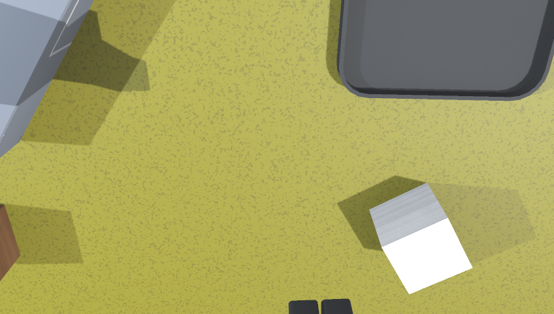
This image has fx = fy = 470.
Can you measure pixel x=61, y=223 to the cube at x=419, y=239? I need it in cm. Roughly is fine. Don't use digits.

twenty-one centimetres

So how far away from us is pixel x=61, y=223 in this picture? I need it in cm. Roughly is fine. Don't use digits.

twenty-nine centimetres

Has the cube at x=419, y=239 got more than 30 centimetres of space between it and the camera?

no

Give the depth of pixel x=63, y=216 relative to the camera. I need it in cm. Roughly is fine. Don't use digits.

twenty-eight centimetres

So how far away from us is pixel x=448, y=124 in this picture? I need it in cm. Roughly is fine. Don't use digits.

twenty-six centimetres

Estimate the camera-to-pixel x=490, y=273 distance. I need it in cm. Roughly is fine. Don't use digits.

thirty centimetres

